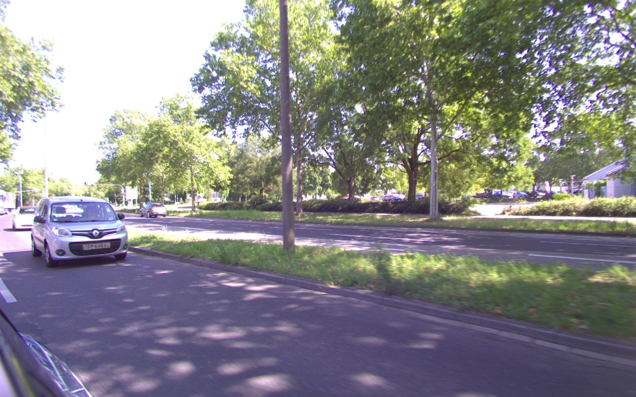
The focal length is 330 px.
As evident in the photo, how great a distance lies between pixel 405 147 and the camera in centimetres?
3179

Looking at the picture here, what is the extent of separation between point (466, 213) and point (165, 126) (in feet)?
106

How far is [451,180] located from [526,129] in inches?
506

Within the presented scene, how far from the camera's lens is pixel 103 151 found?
5498cm

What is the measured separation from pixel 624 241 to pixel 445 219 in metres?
9.50

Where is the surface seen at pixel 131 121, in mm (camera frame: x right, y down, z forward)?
(-31098, -12439, 54651)

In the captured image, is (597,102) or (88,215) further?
(597,102)

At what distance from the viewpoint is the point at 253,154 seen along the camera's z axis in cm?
4679

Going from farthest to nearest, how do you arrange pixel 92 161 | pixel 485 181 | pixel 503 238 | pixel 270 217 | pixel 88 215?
pixel 92 161 → pixel 485 181 → pixel 270 217 → pixel 503 238 → pixel 88 215

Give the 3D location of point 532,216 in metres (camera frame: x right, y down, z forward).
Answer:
(12.17, 0.96, 18.98)

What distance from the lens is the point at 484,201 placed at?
94.1ft

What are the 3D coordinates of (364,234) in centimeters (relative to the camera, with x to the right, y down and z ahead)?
(179, 135, 1267)

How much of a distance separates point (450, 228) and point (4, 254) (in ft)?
53.1

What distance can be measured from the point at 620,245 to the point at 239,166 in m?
43.1

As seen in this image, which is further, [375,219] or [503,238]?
[375,219]

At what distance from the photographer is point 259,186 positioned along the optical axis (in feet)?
153

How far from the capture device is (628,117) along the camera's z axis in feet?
54.3

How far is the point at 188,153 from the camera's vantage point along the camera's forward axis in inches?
1483

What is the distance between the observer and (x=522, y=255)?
7.04 meters

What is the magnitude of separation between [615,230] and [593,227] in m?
0.72

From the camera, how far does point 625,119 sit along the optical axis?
57.6 feet

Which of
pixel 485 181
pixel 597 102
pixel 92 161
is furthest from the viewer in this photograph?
pixel 92 161

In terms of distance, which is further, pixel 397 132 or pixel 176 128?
pixel 176 128
